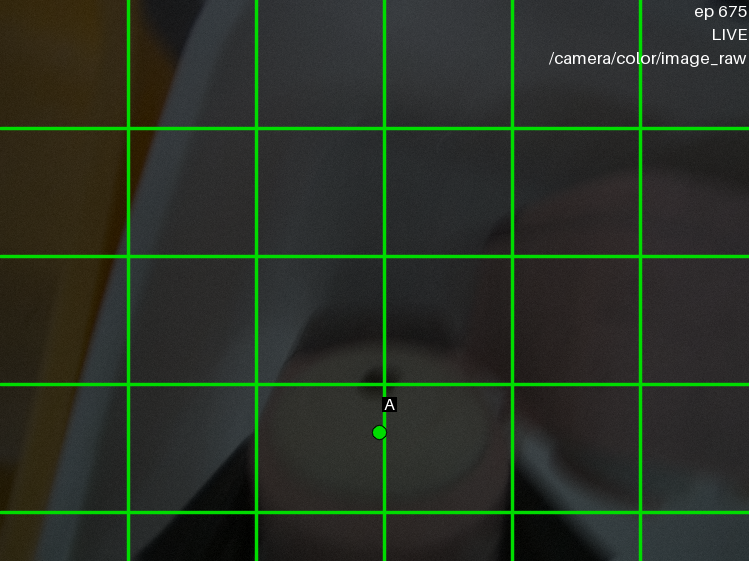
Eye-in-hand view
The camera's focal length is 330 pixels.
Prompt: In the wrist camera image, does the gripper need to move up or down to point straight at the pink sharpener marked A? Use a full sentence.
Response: Per the wrist feed, pointing the jaws at the pink sharpener marked A needs a move up.

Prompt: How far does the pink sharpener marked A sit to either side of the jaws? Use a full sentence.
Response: In the left-right direction, the pink sharpener marked A is displaced from the claw by 0.001 metres to the right.

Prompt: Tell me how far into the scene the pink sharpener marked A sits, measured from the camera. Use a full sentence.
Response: The depth of the pink sharpener marked A is 0.065 metres.

